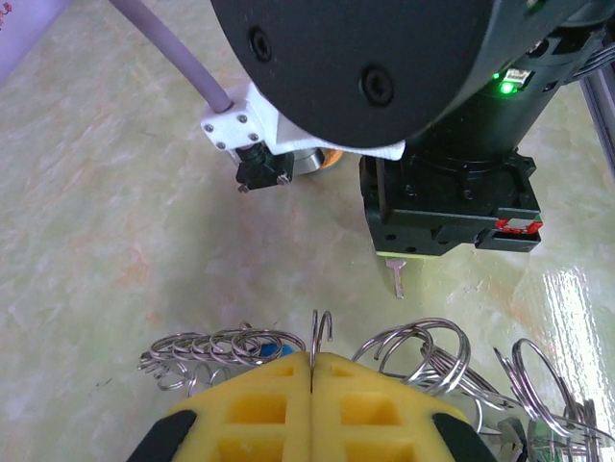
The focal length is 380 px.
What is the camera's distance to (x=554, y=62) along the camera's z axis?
4.35 inches

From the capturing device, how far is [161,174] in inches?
14.03

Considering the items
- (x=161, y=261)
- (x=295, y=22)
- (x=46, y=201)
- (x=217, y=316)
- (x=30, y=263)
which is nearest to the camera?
(x=295, y=22)

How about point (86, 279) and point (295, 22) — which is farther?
point (86, 279)

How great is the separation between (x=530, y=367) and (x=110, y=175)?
38.3cm

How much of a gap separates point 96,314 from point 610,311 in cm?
34.2

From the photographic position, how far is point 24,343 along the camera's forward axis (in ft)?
0.945

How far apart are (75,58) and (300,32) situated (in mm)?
609

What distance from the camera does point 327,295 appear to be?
0.834 ft

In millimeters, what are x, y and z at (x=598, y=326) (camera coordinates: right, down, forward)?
(161, 53, 207)

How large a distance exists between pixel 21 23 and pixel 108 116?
33.6cm

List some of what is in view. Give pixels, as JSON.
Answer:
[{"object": "keyring", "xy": [320, 327]}, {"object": "blue tag", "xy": [278, 351]}]

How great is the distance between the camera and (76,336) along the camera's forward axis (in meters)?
0.281

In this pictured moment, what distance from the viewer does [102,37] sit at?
1.804 feet

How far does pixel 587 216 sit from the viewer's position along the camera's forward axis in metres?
0.242

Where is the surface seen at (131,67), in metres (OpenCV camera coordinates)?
(-0.226, -0.208, 0.480)

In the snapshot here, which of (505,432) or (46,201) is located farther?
(46,201)

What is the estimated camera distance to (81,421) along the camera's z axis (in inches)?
9.64
